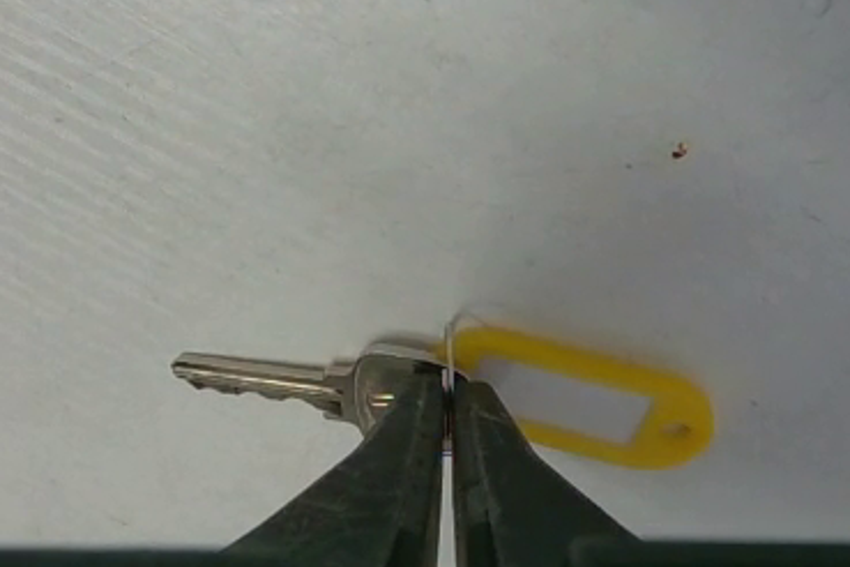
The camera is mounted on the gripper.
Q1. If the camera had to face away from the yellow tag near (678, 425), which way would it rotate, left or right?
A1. Left

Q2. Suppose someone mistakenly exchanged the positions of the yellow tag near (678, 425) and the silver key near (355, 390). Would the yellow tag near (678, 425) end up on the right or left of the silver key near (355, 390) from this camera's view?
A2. Left

